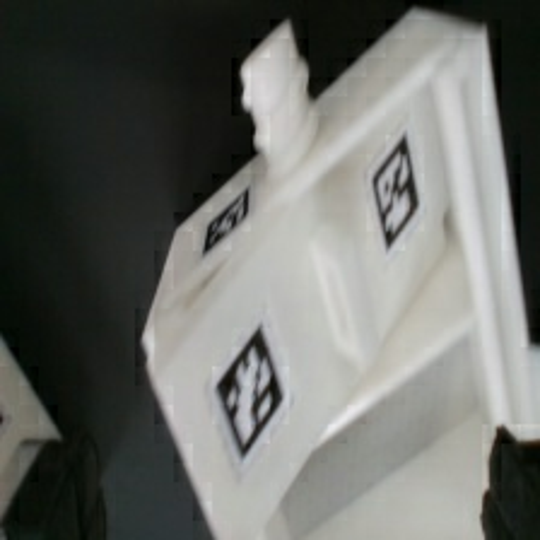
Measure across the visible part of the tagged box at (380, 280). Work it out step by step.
Physical size ~ 13.2 cm
Endpoints: (153, 306), (520, 265)
Apparent size = sqrt((520 - 153)**2 + (306 - 265)**2) = 369 px
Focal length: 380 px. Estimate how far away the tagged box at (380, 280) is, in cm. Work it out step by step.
Depth = focal length * physical size / apparent size = 380 * 13.2 / 369 = 13.6 cm
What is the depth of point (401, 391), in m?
0.207
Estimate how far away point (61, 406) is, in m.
0.203
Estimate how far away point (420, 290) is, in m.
0.169
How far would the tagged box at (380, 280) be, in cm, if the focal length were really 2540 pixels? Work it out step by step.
Depth = focal length * physical size / apparent size = 2540 * 13.2 / 369 = 90.9 cm
